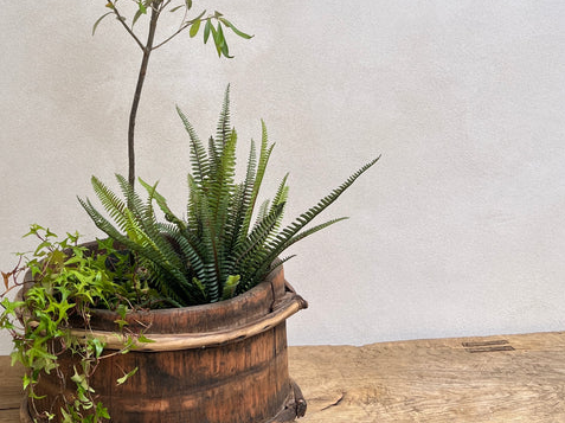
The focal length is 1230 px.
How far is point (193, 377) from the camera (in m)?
1.67
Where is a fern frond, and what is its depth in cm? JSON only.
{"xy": [194, 148], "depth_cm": 180.1}
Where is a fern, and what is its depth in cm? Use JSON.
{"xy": [210, 220], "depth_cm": 173.0}
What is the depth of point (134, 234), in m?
1.72
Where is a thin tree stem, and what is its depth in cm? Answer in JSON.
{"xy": [139, 90], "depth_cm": 186.8}
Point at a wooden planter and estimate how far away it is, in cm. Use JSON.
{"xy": [185, 393], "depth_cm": 166.9}
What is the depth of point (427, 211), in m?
2.23
